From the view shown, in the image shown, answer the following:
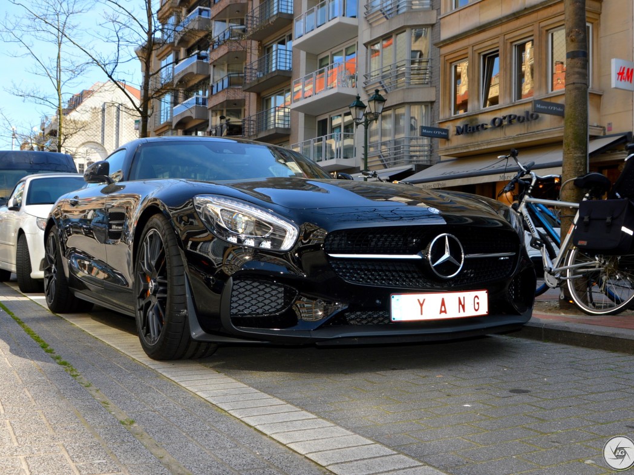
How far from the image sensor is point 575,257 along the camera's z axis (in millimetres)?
5699

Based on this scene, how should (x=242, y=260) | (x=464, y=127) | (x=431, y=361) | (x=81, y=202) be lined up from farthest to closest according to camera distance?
(x=464, y=127) > (x=81, y=202) > (x=431, y=361) > (x=242, y=260)

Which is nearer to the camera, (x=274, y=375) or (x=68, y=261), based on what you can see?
(x=274, y=375)

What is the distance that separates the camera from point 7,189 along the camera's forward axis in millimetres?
15885

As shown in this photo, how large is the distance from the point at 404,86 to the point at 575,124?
18.8 m

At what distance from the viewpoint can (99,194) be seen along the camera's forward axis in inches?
215

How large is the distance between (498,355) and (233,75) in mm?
38481

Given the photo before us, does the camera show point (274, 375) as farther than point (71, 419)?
Yes

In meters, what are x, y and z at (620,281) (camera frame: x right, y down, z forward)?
(2.28, 0.33, 5.41)

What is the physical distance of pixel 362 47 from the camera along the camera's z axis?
27924 mm

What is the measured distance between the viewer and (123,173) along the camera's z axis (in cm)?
532

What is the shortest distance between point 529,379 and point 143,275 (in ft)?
7.42

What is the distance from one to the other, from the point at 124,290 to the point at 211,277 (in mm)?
1374

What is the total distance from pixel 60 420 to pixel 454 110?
2079 cm

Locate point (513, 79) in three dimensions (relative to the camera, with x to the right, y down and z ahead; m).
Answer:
(5.41, -4.36, 19.86)

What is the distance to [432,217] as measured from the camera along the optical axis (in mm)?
3780

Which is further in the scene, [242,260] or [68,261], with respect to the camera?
[68,261]

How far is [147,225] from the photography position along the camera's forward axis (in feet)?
13.8

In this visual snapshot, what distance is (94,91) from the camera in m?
68.0

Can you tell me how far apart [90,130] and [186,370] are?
2860 inches

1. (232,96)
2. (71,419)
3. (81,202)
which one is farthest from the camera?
(232,96)

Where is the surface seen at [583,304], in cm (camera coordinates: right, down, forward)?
(213, 54, 578)

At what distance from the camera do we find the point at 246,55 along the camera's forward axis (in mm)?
39877
